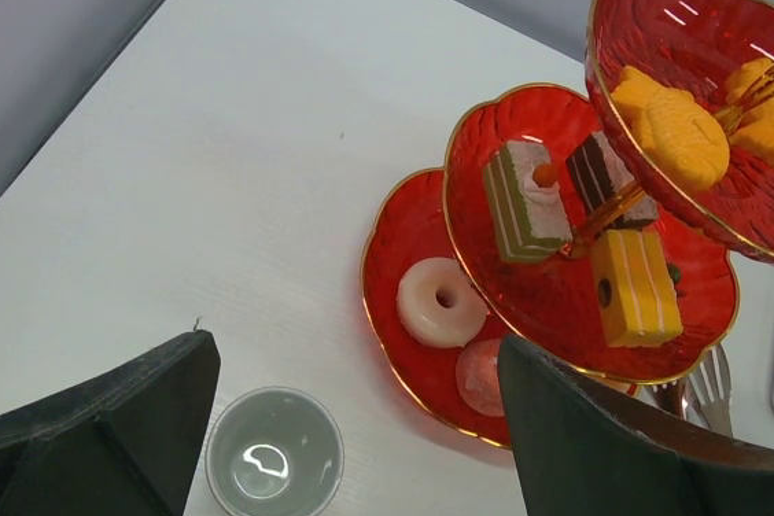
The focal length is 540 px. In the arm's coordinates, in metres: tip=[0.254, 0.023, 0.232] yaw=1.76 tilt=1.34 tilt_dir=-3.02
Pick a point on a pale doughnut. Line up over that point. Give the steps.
Pale doughnut: pixel (442, 312)
Going straight down, the gripper lands at: (286, 438)
Error right in the image ≈ 0.109 m
Error up in the image ≈ 0.099 m
Image right, in the arm's axes = (cos(yaw), sin(yaw)) = (cos(1.76), sin(1.76)) = (-0.188, 0.982)
Image up, in the arm's axes = (-sin(yaw), cos(yaw)) = (-0.982, -0.188)
Move = error right * image right + error up * image up = 0.109 * (-0.188, 0.982) + 0.099 * (-0.982, -0.188) = (-0.118, 0.088) m
Target = tip + move = (0.254, 0.023) + (-0.118, 0.088) = (0.136, 0.111) m
Length of the move = sqrt((-0.118)^2 + 0.088^2) = 0.147 m
Lined up before moving (within 0.02 m)? 0.147 >= 0.02, so no
